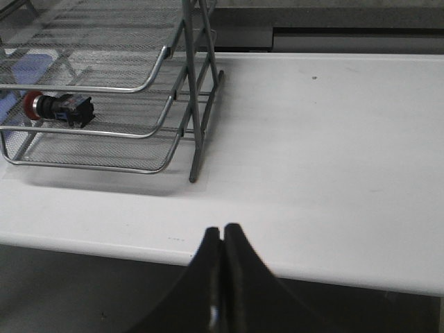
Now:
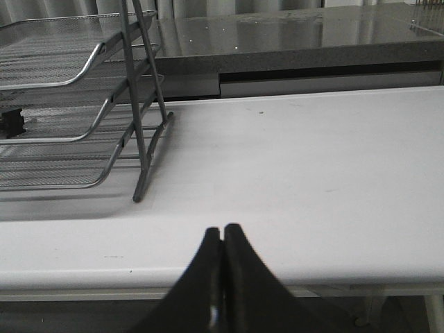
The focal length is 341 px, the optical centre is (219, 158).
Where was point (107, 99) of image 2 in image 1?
[171, 97]
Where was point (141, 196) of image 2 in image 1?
[196, 177]
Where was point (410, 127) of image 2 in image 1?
out of view
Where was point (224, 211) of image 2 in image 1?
[270, 203]
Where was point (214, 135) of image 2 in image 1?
[264, 105]
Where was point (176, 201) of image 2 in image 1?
[227, 185]
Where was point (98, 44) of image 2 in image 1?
[164, 46]
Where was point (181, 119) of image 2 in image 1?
[232, 80]
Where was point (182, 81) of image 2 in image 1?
[234, 32]
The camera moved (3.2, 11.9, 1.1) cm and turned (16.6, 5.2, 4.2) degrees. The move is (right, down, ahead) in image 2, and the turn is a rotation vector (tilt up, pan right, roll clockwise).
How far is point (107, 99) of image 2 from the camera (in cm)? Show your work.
Match in image 1: (171, 97)
Lens distortion: small
Without the rotation = (171, 97) rotated by (-16.6, -5.2, -4.2) degrees = (139, 201)
Parallax in y = 201 - 99 = 102 px
Pixels from centre = 201 - 158 = 43 px
Depth = (focal length · move down - pixels from centre · move ahead) / parallax = (341 · 11.9 - 43 · 1.1) / 102 = (4057.9 - 47.3) / 102 = 4010.6 / 102 = 39.3 cm
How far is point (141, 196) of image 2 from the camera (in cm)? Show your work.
Match in image 1: (196, 177)
Lens distortion: small
Without the rotation = (196, 177) rotated by (-16.6, -5.2, -4.2) degrees = (167, 284)
Parallax in y = 284 - 196 = 88 px
Pixels from centre = 284 - 158 = 126 px
Depth = (focal length · move down - pixels from centre · move ahead) / parallax = (341 · 11.9 - 126 · 1.1) / 88 = (4057.9 - 138.6) / 88 = 3919.3 / 88 = 44.5 cm
